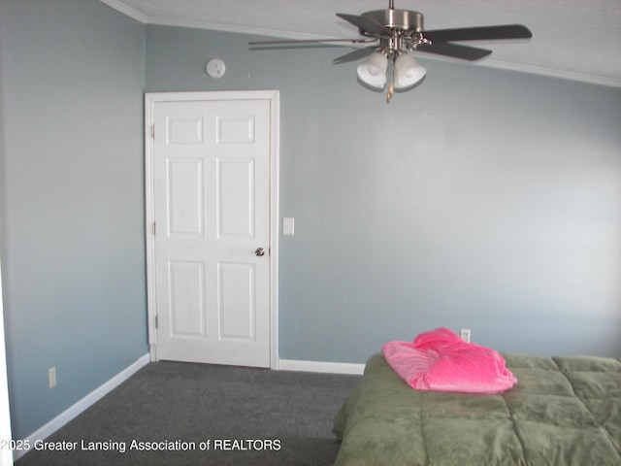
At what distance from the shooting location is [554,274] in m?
3.70

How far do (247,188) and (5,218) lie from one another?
1.71m

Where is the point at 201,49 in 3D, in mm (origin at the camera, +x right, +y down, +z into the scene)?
(-823, -1380, 3818)

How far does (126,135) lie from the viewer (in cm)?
368

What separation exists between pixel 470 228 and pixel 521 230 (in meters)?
0.37

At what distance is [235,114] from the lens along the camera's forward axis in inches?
151

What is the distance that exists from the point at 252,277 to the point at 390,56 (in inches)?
87.0

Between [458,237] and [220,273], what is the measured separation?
1834 mm

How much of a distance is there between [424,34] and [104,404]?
2958 mm

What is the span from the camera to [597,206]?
12.0 feet

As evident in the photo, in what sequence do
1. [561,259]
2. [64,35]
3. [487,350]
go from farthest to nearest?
[561,259] → [64,35] → [487,350]

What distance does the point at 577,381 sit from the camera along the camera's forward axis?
2.34 meters

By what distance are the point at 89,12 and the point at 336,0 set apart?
1.59 m

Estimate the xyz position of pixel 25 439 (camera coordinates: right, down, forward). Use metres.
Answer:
(-1.54, 1.12, 2.74)

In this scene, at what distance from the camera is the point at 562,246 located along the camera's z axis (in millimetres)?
3684

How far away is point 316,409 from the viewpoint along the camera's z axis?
331cm

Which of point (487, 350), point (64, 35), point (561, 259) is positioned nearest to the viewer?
point (487, 350)

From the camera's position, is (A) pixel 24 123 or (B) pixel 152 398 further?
(B) pixel 152 398

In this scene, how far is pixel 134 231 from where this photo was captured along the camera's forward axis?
384 centimetres

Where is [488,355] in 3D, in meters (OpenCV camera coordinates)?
(0.83, 0.57, 2.35)

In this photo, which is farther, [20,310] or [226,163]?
[226,163]

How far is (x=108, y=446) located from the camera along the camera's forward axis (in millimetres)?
2844

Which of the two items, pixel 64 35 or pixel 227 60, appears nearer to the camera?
pixel 64 35
